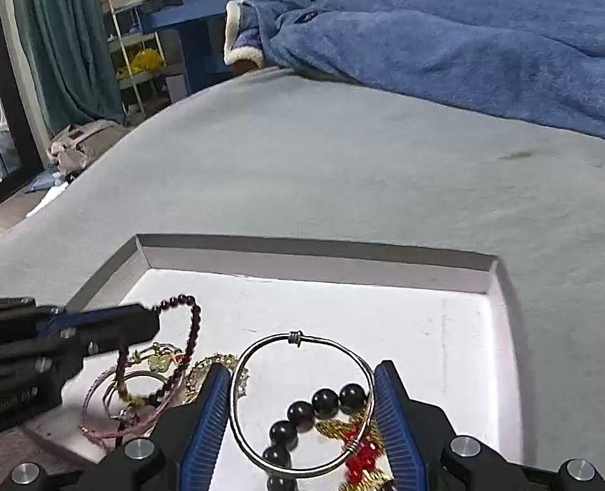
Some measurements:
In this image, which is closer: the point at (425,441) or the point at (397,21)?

the point at (425,441)

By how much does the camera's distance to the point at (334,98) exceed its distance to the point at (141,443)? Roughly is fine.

around 71 cm

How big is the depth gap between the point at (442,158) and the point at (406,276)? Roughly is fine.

around 21 cm

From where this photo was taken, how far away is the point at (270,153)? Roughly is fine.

around 55 cm

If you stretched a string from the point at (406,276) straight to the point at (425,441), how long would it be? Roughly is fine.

around 20 cm

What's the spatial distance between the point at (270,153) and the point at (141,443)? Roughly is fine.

around 50 cm

